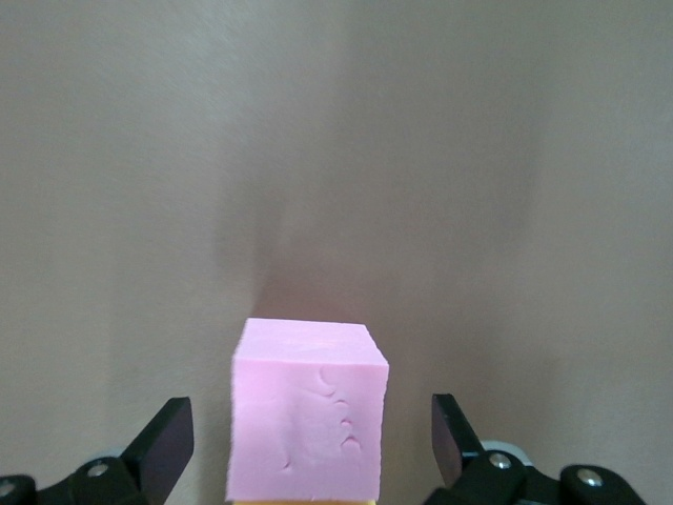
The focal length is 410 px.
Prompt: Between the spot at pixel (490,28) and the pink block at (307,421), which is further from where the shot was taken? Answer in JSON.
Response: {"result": "spot at pixel (490,28)"}

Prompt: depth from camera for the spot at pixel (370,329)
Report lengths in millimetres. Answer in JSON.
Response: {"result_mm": 222}

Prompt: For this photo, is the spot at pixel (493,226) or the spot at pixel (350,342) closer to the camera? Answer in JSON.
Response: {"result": "spot at pixel (350,342)"}

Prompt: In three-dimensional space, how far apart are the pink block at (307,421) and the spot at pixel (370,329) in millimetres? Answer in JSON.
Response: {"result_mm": 80}

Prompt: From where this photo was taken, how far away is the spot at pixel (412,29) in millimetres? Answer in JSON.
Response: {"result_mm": 207}

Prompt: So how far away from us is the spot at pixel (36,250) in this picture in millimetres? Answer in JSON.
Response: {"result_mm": 200}

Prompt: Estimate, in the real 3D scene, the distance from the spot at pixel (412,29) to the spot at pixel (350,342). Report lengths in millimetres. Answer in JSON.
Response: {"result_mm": 160}

